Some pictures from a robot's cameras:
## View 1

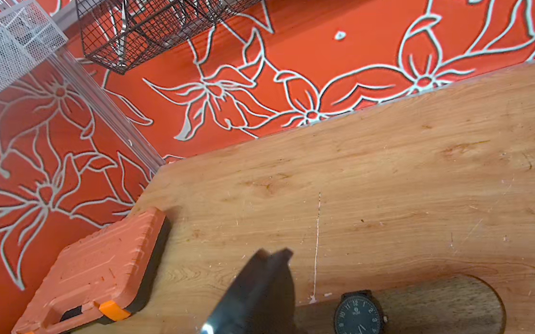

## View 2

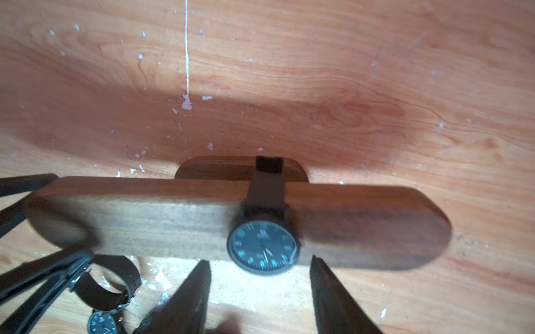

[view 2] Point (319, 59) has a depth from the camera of 163 millimeters.
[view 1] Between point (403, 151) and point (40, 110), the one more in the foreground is point (403, 151).
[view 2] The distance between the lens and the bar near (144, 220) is 112 millimeters.
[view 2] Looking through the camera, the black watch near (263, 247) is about 102 millimeters away.
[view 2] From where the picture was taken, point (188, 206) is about 106 millimeters away.
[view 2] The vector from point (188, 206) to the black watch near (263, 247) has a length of 47 millimeters.
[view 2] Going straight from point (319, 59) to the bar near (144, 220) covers 175 millimeters.
